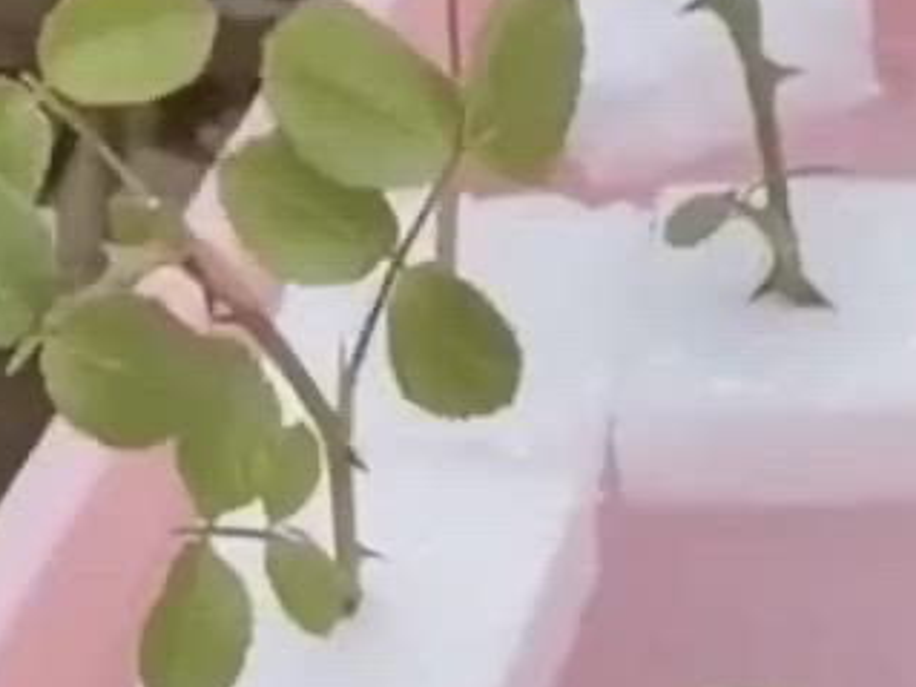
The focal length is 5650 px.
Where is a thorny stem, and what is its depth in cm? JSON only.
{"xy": [271, 346], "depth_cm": 81.0}
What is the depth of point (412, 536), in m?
0.890
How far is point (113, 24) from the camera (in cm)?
76.6
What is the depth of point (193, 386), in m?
0.771
